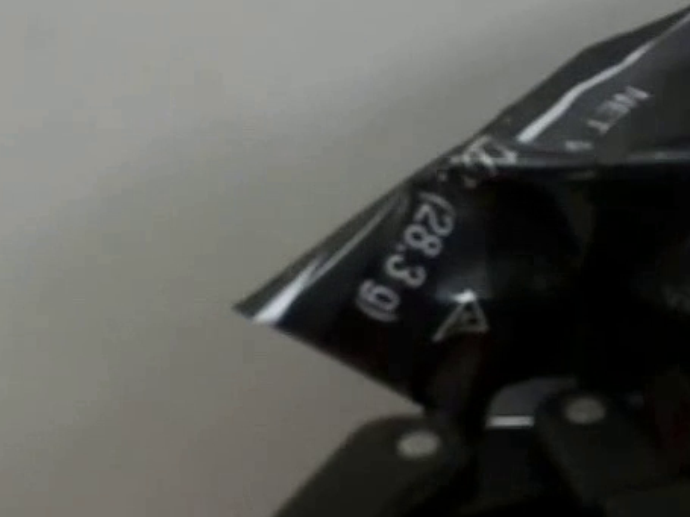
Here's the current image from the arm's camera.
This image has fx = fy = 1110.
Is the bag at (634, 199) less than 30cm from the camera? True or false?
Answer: True
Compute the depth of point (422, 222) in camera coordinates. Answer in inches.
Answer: 5.7in
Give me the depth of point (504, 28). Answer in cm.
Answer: 18.8cm
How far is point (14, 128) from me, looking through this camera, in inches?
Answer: 7.7in
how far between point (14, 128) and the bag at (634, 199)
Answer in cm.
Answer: 10.7cm
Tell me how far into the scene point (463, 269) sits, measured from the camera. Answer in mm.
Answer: 147mm
